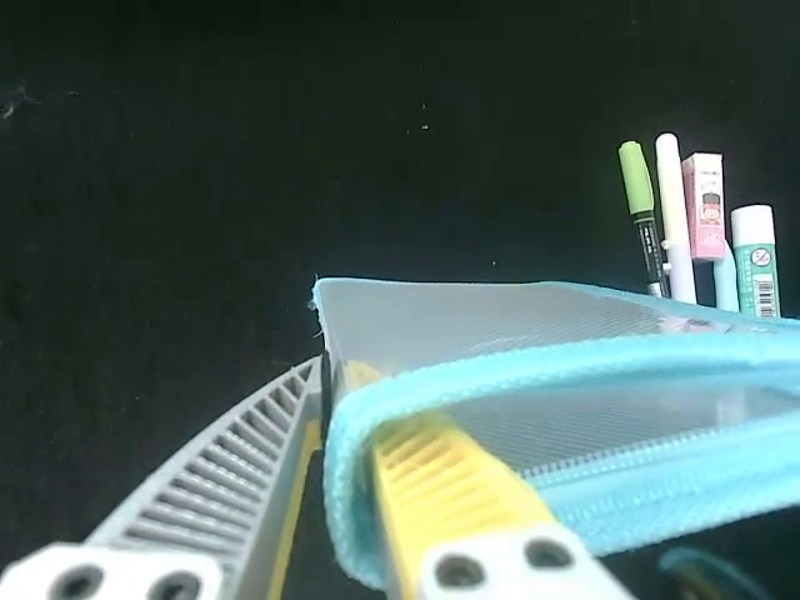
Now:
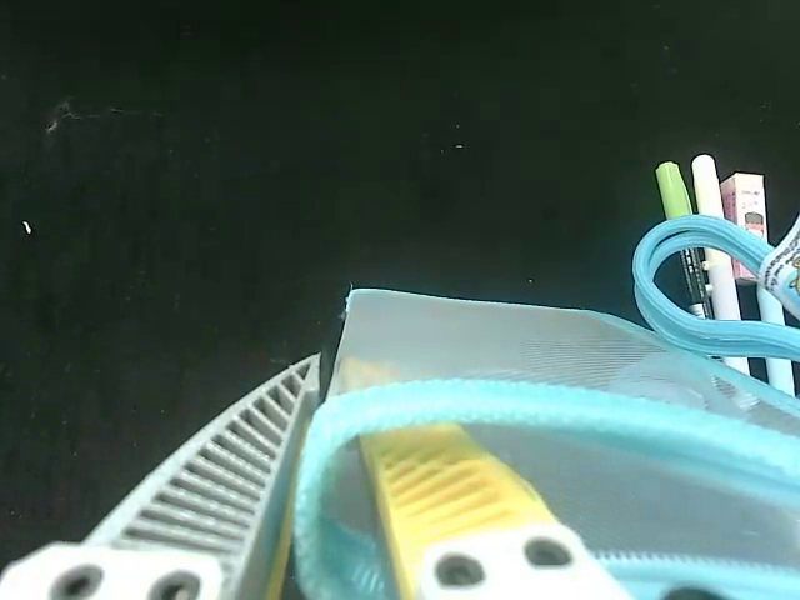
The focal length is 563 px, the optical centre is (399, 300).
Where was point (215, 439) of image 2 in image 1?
on the gripper
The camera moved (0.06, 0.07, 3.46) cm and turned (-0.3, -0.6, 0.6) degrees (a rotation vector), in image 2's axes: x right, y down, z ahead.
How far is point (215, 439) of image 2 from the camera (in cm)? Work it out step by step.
In image 1: it moves with the camera, so can't triangulate
Depth ≈ 9.5 cm
